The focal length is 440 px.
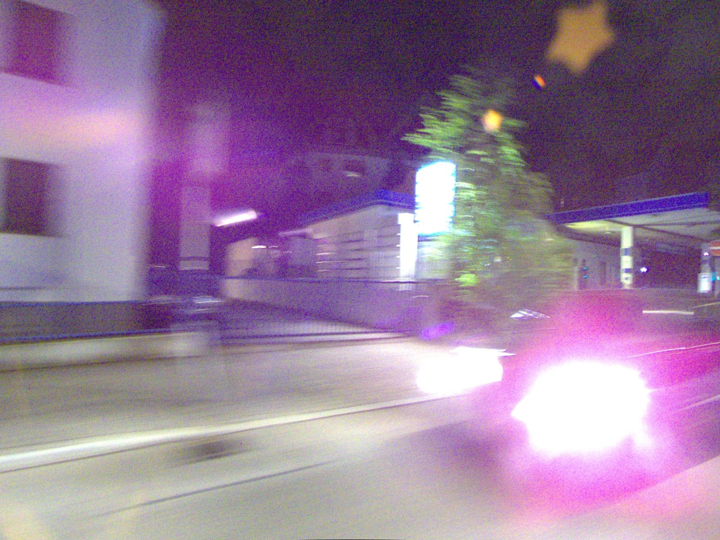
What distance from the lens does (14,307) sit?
870 centimetres

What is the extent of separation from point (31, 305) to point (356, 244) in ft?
31.7

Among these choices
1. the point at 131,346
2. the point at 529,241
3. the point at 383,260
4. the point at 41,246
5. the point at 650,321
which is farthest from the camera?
the point at 383,260

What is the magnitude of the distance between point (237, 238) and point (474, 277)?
1898cm

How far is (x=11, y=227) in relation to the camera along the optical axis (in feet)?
28.4

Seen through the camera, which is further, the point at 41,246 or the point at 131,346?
the point at 41,246

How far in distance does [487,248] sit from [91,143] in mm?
9065

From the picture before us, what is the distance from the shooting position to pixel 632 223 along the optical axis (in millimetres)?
30634

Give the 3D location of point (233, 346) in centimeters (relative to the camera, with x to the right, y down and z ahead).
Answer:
(-240, 139, 836)

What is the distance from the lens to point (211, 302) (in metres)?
10.3

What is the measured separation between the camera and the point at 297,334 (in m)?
9.47

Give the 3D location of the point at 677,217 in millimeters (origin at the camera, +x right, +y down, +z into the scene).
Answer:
(19686, -3147, 27792)

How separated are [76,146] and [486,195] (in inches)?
352

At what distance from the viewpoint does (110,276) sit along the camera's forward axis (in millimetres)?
9561

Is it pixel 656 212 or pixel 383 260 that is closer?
pixel 383 260

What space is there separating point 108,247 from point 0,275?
6.29 feet

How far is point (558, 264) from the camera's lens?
10692 mm

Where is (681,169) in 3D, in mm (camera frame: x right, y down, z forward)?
(30567, -9115, 42473)

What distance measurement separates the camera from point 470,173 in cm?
976

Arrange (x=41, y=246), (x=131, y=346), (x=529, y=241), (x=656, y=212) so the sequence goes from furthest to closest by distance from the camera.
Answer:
(x=656, y=212)
(x=529, y=241)
(x=41, y=246)
(x=131, y=346)

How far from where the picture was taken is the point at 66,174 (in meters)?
9.14

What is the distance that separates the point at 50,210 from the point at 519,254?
1013cm

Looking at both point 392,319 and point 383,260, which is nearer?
point 392,319
